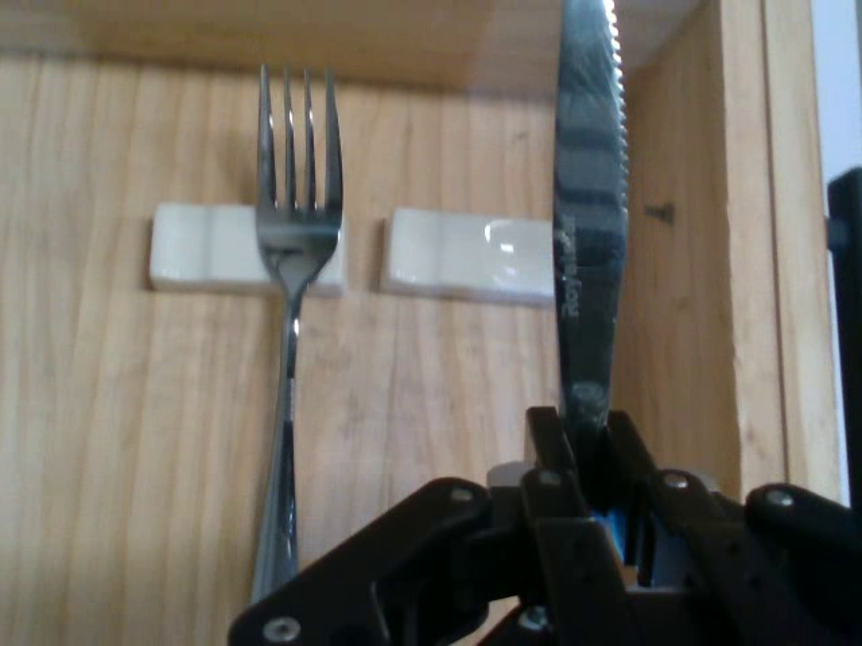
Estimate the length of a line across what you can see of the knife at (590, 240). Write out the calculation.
Actual size ≈ 1.4 cm
Edge pixels: (554, 240), (625, 240)
Size in pixels = 625 - 554 = 71 px
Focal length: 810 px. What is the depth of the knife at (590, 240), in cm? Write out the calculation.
Depth = focal length × actual size / size in pixels = 810 × 1.4 / 71 = 16.0 cm
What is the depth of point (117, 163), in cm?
33.6
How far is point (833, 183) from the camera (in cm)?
33.6
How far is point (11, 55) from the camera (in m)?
0.340
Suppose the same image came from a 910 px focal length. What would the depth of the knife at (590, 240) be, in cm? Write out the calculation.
Depth = focal length × actual size / size in pixels = 910 × 1.4 / 71 = 17.9 cm
